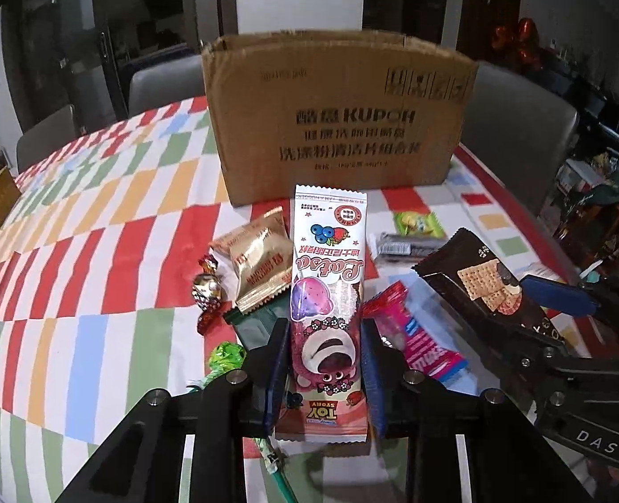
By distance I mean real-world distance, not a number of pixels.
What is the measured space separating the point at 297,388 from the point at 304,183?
0.190 metres

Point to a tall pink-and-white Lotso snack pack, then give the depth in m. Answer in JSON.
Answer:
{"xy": [327, 261], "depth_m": 0.126}

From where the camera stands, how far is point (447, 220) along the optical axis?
24.1cm

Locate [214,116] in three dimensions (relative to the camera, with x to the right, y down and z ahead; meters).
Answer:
(-0.073, -0.103, 0.182)

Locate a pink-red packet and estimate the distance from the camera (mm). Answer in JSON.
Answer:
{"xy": [416, 341], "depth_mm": 139}

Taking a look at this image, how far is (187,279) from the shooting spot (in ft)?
0.670

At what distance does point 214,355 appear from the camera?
0.145 m

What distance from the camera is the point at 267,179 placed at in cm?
23.9

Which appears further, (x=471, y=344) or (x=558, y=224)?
(x=558, y=224)

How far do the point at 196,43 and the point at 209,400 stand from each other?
1.710 m

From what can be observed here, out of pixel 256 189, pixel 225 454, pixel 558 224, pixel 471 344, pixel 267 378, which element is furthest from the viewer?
pixel 558 224

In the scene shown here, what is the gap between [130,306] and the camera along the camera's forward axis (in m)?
0.187

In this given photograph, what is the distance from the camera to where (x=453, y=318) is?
17.6 cm

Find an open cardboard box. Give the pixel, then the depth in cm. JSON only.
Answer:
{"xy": [340, 119], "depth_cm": 20.1}

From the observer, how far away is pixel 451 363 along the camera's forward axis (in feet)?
0.439

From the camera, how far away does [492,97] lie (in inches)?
20.51

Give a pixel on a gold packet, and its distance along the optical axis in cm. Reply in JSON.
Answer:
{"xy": [261, 266], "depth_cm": 17.4}

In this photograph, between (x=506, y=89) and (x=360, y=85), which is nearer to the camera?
(x=360, y=85)

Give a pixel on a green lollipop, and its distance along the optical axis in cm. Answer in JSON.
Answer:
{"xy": [228, 354], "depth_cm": 14.3}

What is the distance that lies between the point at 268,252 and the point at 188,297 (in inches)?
3.02

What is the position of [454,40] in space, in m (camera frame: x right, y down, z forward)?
(1.214, -1.846, 1.580)

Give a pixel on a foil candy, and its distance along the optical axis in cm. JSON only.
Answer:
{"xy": [207, 288], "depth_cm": 18.0}

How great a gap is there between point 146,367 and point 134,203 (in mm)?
208
